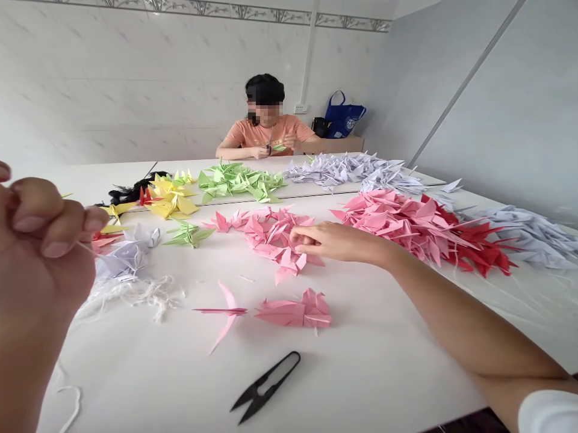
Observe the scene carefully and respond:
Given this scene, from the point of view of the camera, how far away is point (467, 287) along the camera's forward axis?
1.334ft

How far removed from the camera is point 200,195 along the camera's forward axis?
63.6 centimetres

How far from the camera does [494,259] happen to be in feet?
1.385

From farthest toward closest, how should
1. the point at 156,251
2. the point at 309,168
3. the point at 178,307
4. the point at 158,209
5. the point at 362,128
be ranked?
the point at 362,128
the point at 309,168
the point at 158,209
the point at 156,251
the point at 178,307

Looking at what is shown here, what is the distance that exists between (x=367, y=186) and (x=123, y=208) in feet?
2.684

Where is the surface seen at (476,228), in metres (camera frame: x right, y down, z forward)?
(0.435, 0.039, 0.503)

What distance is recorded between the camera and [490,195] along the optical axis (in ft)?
4.490

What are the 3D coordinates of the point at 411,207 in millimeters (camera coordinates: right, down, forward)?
(269, -25, 459)

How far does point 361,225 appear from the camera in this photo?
1.439 ft

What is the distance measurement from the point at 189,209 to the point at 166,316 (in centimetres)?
36.3

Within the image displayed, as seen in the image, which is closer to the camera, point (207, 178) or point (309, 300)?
point (309, 300)

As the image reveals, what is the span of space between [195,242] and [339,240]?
0.320 metres

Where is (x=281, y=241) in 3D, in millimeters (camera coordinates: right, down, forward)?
(-19, 79, 442)

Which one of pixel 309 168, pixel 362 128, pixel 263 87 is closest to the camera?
pixel 309 168

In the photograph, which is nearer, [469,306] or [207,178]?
[469,306]

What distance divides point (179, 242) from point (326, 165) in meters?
0.720

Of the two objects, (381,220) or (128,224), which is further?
(128,224)

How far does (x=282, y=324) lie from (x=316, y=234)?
7.17 inches

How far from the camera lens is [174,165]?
902mm

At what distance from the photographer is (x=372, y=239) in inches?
10.22

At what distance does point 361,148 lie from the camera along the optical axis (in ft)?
7.419

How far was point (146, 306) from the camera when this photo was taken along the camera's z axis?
288 mm

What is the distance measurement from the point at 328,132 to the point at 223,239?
1.984 meters
